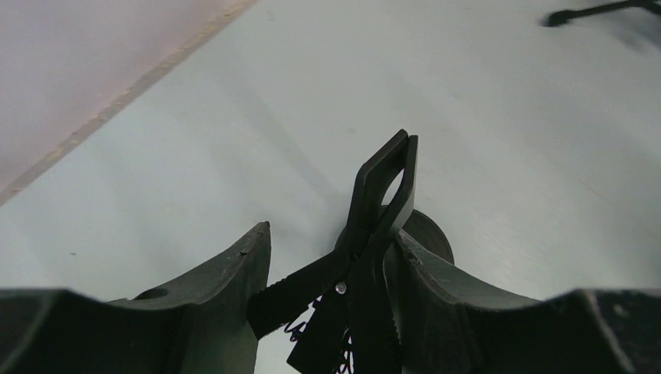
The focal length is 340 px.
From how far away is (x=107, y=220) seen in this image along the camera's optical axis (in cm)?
37.3

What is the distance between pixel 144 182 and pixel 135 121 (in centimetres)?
7.6

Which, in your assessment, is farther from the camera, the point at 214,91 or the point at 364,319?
the point at 214,91

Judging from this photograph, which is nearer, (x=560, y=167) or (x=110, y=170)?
(x=560, y=167)

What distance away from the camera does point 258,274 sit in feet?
0.388

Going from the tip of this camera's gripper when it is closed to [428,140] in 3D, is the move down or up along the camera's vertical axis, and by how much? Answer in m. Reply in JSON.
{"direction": "up", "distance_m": 0.067}

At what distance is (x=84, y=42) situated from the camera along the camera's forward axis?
0.331 metres

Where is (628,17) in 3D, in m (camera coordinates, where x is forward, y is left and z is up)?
(0.335, -0.297, 0.171)

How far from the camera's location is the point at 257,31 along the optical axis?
0.385 meters

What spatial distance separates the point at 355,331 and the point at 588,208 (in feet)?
1.044

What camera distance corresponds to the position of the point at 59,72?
338mm

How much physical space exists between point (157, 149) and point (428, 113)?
0.989ft

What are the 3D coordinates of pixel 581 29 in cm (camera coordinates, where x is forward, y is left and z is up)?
(33.9, -25.4, 16.1)

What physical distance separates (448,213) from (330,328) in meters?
0.254

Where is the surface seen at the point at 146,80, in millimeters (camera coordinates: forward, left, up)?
(397, 222, 128)

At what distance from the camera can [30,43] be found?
0.302 m

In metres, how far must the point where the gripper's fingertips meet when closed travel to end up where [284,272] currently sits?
0.207

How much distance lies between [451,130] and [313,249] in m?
0.185

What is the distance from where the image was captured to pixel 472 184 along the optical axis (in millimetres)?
330

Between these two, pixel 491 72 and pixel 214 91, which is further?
pixel 214 91

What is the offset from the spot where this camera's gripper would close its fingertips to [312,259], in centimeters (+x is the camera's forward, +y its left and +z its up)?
(18.9, 1.9, -5.3)

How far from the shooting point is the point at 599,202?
12.31 inches

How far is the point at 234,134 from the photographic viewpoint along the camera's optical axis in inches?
14.54

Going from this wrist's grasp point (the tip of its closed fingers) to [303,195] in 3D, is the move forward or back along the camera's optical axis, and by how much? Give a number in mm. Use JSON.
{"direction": "forward", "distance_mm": 200}

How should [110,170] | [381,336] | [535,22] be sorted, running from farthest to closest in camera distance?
[110,170]
[535,22]
[381,336]

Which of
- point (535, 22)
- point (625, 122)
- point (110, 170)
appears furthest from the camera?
point (110, 170)

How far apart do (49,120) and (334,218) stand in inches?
13.36
